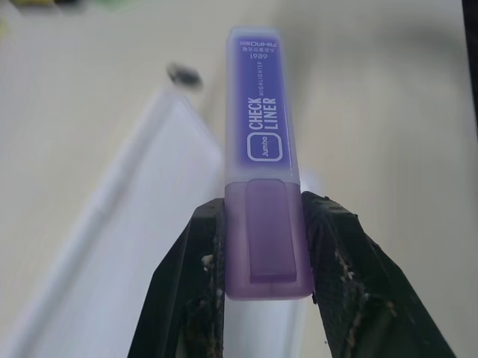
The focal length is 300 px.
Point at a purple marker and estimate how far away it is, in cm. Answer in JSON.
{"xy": [267, 264], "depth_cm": 8.8}
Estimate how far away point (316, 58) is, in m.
0.373
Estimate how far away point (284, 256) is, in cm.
8.8
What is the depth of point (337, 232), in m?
0.072
